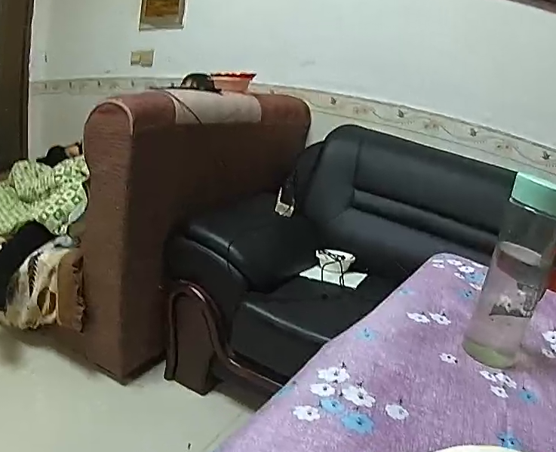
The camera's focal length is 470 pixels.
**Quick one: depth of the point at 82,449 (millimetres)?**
1148 mm

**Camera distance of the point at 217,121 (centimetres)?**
141.9 cm

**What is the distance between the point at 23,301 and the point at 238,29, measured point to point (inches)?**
59.6 in

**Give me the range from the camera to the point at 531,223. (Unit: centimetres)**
41.9 cm

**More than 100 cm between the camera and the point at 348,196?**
Yes

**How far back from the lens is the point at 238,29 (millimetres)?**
2084 mm

